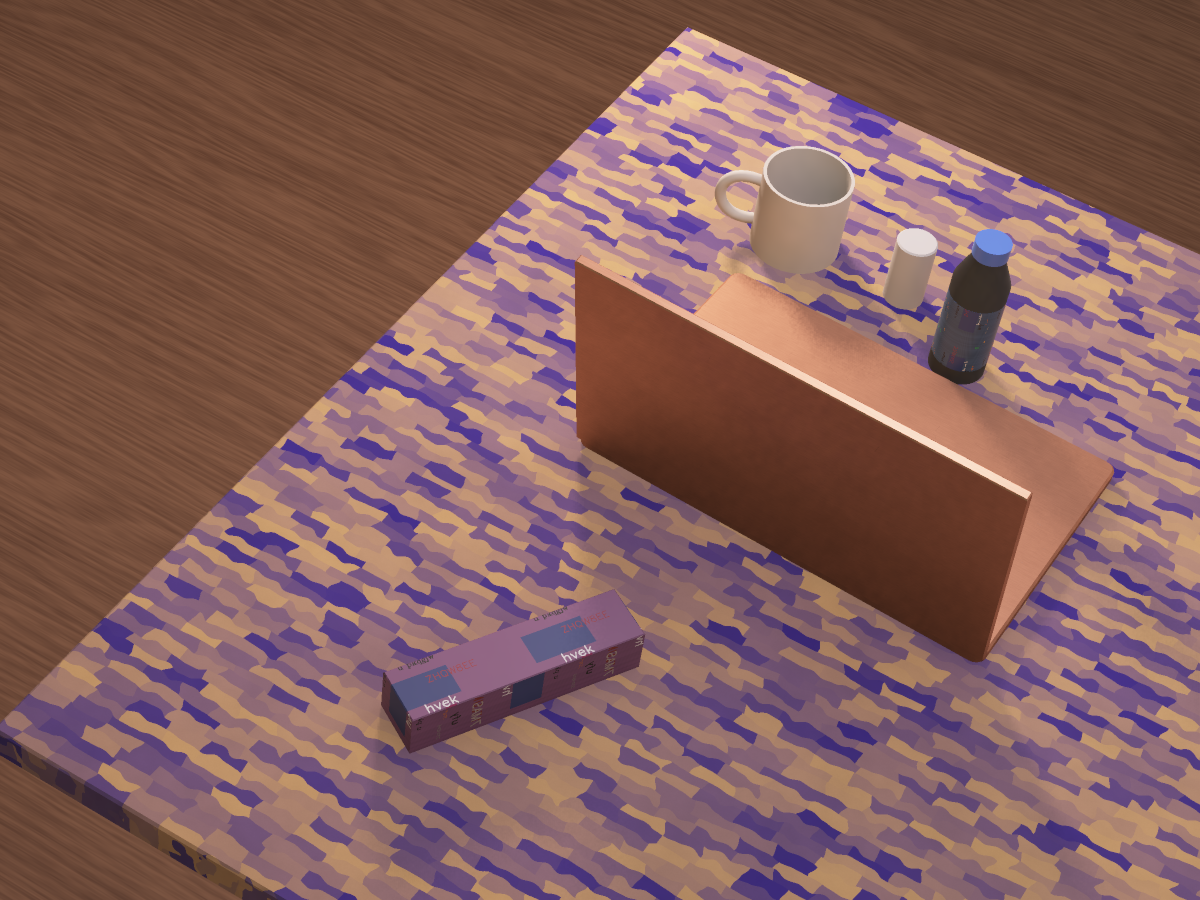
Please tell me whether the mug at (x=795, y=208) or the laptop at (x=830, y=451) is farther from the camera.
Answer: mug
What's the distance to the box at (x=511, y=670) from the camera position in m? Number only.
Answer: 1.65
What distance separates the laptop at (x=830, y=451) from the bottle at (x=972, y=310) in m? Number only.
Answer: 0.29
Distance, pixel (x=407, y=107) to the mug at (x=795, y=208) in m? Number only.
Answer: 1.53
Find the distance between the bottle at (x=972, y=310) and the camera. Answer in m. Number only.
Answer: 1.89
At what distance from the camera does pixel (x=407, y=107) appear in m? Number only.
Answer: 3.41
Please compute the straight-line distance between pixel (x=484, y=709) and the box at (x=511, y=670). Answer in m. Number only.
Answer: 0.03
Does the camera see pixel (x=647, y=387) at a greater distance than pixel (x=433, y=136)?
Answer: no
